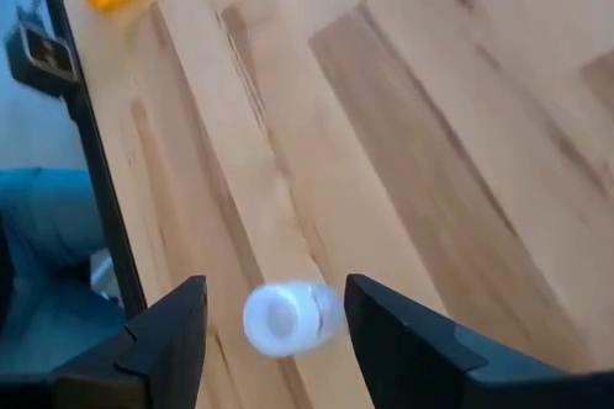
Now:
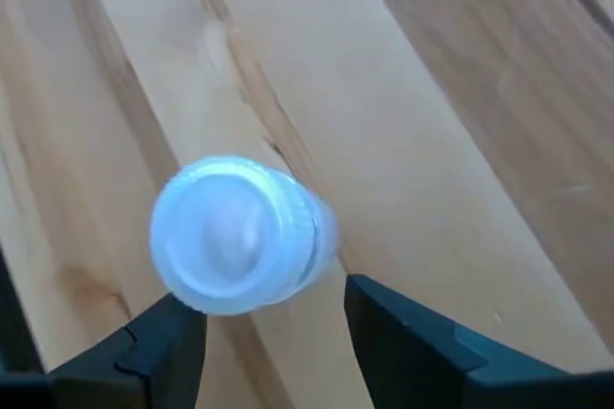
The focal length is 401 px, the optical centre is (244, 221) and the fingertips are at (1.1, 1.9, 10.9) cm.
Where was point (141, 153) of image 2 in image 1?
[236, 257]
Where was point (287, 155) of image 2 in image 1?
[319, 260]
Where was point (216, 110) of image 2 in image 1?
[281, 233]
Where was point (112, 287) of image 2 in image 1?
[215, 338]
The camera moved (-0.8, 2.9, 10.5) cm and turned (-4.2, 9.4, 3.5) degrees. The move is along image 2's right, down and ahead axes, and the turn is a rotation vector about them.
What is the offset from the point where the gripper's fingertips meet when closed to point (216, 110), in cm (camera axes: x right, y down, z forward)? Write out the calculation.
Same point in image 1: (281, 233)
Lens distortion: small
Corrected for the turn = (281, 233) rotated by (4.2, -9.4, -3.5) degrees = (215, 203)
Shift in y = 203 - 110 = 93 px
Pixels from centre = 203 - 221 = -18 px
Depth = (focal length · move down - pixels from centre · move ahead) / shift = (401 · 2.9 - (-18) · 10.5) / 93 = (1162.9 - (-189)) / 93 = 1351.9 / 93 = 14.5 cm
Right of the camera = (x - centre x) · depth / focal length = (216 - 244) · 14.5 / 401 = -1.0 cm
Down from the camera = (y - centre y) · depth / focal length = (110 - 221) · 14.5 / 401 = -4.0 cm
Offset = (right, down, depth) - fingertips = (-1.0, -4.0, 14.5) - (1.1, 1.9, 10.9) = (-2.1, -5.9, 3.6) cm
Would the fingertips close on that exact spot? no
